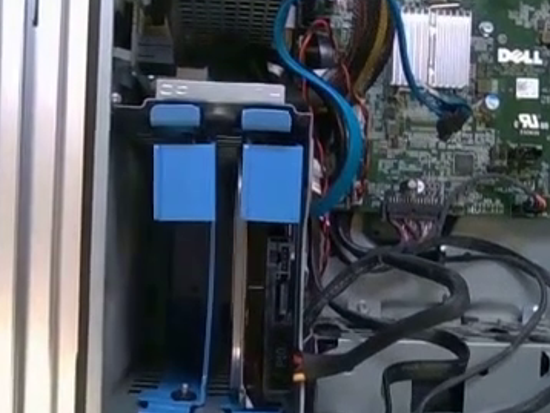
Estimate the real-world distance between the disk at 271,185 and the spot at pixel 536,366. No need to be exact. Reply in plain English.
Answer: approx 158 millimetres
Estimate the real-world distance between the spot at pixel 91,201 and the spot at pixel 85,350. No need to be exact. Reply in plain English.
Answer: approx 48 millimetres
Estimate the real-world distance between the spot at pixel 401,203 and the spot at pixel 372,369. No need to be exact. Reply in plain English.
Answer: approx 114 millimetres
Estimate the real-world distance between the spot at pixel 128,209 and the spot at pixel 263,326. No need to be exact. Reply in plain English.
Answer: approx 71 millimetres
